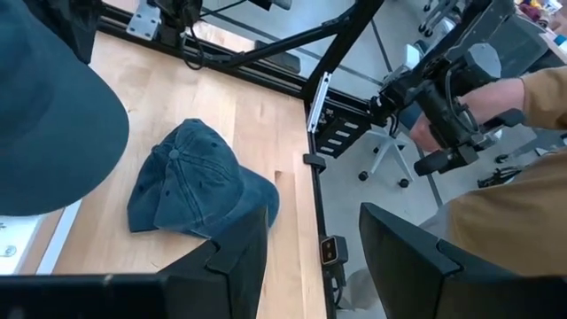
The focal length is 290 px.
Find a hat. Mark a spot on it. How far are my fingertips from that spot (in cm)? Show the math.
Where the fingertips would meet: pixel (312, 212), depth ≈ 11.0 cm
Hat: pixel (196, 191), depth ≈ 43.4 cm
Ahead = object depth - fingertip depth = 43.4 - 11.0 = 32.4 cm
Right of the fingertips ≈ -14.6 cm
Down from the fingertips ≈ 2.5 cm
Total distance = √(ahead² + right² + down²) = √(32.4² + (-14.6)² + 2.5²) = 35.6 cm
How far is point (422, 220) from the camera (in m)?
2.07
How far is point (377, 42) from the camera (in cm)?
346.9
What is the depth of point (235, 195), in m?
0.47
